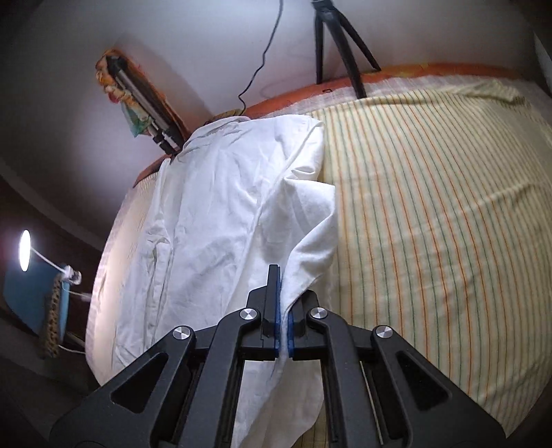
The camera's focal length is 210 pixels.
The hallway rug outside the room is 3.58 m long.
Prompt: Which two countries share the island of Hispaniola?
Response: Haiti and the Dominican Republic share the island of Hispaniola.

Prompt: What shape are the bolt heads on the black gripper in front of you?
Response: Round

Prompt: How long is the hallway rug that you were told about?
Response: 3.58 m

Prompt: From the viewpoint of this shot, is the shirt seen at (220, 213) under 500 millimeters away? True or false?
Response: true

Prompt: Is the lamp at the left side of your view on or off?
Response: On

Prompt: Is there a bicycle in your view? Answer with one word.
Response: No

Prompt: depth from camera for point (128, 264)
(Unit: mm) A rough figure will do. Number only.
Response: 338

